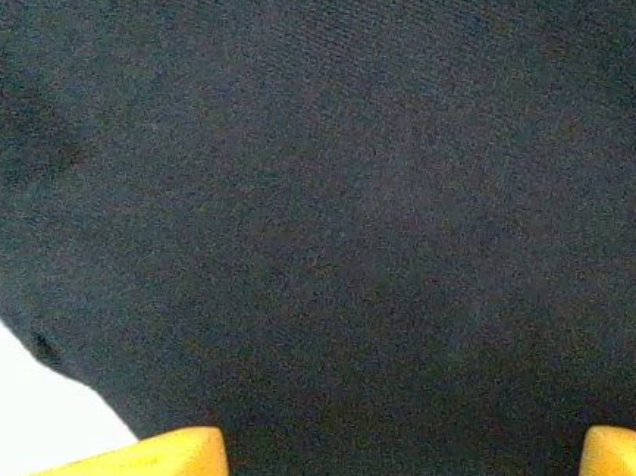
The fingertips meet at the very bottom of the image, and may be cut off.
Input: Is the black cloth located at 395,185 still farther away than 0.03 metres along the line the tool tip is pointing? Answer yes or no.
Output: No.
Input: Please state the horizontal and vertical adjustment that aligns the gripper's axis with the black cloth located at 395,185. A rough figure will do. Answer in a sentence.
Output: Along its own axes, the gripper should go toward the black cloth located at 395,185 by 0.00 metres left and 0.04 metres up.
